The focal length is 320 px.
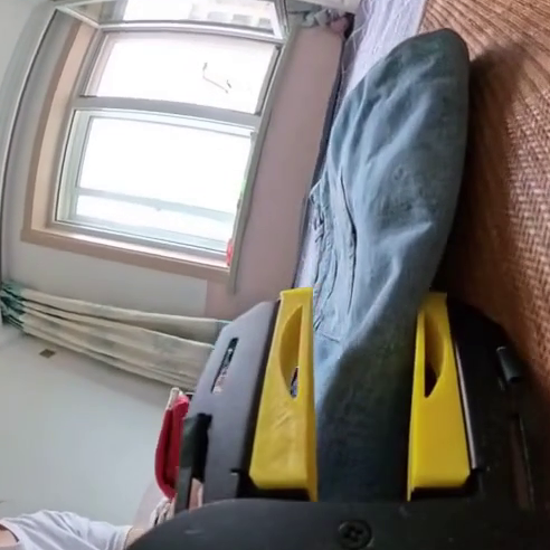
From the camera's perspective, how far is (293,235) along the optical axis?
2.038 m

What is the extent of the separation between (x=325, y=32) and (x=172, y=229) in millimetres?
1769

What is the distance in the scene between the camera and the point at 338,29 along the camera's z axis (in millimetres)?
1720

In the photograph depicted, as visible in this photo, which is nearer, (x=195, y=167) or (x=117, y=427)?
(x=117, y=427)

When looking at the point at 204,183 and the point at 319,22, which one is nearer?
the point at 319,22

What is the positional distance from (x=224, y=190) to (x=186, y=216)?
355 mm

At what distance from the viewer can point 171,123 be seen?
7.702ft

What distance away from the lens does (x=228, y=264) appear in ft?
7.152

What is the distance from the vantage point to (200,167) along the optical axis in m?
2.391

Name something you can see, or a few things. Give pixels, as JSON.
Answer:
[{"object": "window", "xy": [164, 120]}, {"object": "skirt", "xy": [391, 142]}]

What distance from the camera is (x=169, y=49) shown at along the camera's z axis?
2170mm

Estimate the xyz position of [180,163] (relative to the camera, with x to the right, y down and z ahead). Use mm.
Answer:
(-759, -837, 2409)

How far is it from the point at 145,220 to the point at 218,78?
119.0cm

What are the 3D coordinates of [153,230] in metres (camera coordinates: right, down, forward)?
(-0.973, -0.346, 2.515)

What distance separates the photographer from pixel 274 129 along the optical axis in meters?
1.953

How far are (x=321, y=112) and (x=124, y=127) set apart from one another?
1630 millimetres

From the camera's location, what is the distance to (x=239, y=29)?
1.963 metres
